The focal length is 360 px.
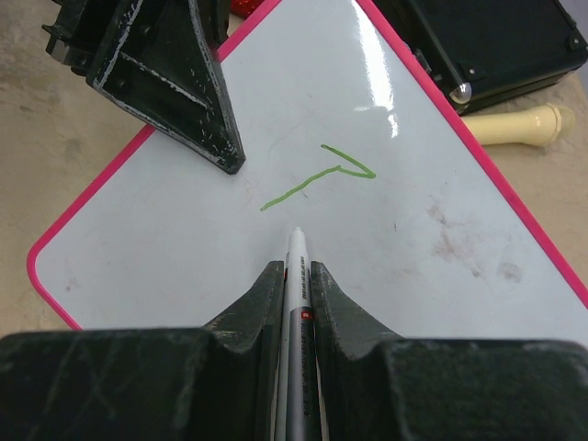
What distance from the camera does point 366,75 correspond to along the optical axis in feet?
0.602

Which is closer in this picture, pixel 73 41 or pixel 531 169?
pixel 73 41

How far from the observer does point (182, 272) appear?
0.729 feet

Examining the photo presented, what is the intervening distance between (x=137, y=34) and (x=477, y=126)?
348 mm

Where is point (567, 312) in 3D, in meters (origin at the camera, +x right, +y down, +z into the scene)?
(0.144, 0.047, 0.194)

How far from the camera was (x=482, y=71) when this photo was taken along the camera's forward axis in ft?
1.239

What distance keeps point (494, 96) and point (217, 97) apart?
345 millimetres

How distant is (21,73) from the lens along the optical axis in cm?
34.7

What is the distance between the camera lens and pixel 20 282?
30.0 centimetres

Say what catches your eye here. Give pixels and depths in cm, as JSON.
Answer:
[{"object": "pen", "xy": [295, 247], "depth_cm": 15.1}]

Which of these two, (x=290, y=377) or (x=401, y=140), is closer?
(x=290, y=377)

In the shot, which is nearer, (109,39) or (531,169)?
(109,39)

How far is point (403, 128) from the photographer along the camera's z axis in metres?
0.186

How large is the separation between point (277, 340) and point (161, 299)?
155 mm

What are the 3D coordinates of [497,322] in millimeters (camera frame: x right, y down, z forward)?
(109, 53, 199)

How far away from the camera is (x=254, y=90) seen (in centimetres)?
19.4

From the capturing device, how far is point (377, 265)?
202mm

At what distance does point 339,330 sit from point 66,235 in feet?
0.728
